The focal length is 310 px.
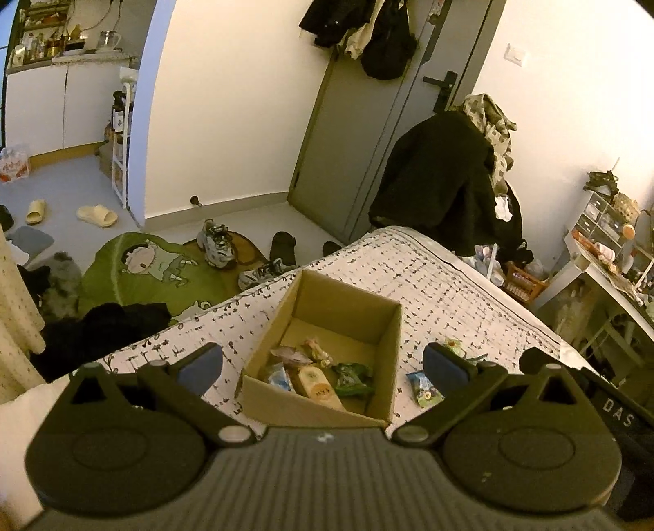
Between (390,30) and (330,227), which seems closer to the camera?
(390,30)

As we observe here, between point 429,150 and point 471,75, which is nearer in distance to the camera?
point 429,150

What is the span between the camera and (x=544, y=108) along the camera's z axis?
0.86 meters

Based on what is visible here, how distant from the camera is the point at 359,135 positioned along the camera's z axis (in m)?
1.47

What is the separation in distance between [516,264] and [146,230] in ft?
5.02

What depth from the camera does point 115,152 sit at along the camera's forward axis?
1257 millimetres

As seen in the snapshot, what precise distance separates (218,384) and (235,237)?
116.0 cm

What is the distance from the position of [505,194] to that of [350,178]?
2.895ft

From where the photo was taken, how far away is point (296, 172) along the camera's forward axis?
5.938 ft

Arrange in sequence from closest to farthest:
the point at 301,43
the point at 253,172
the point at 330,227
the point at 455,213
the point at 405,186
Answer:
1. the point at 455,213
2. the point at 405,186
3. the point at 301,43
4. the point at 253,172
5. the point at 330,227

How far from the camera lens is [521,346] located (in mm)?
591

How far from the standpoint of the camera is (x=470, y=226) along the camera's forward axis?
31.24 inches

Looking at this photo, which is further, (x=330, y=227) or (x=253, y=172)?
(x=330, y=227)

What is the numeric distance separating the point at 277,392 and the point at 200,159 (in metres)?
1.30

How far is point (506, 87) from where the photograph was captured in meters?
0.93

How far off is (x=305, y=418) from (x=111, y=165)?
1896 millimetres

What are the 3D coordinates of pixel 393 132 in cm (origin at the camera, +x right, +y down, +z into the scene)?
(33.7, -68.5, 135.2)

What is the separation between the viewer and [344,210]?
1670 mm

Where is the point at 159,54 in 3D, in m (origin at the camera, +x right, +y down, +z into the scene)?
(-0.632, -0.833, 0.809)

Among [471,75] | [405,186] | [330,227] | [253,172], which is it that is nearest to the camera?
[405,186]

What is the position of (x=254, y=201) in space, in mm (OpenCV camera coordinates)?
(-402, -408, 1695)

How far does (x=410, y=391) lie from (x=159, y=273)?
1034 mm

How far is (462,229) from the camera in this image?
0.80m
